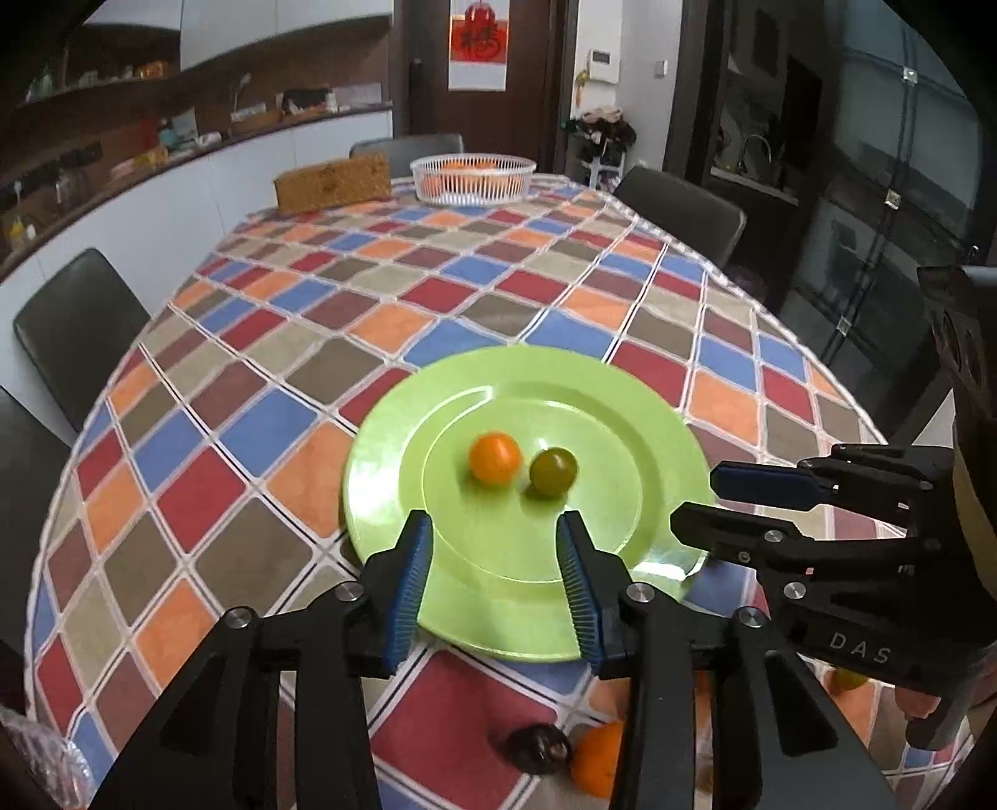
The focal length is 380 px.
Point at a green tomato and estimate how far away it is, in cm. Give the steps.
Pixel: (553, 471)
Opposite edges: (550, 501), (556, 447)
Apparent size = √((556 - 550)² + (501 - 447)²) = 54 px
Actual size ≈ 3.2 cm
Depth = focal length · actual size / apparent size = 380 · 3.2 / 54 = 22.5 cm
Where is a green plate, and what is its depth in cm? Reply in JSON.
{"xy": [648, 437], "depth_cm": 24.3}
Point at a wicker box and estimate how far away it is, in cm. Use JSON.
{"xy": [331, 181], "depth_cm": 63.4}
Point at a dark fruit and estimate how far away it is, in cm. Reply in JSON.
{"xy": [539, 748], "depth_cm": 11.2}
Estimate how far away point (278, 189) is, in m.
0.60
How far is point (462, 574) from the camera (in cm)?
18.2
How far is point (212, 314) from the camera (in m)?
0.38
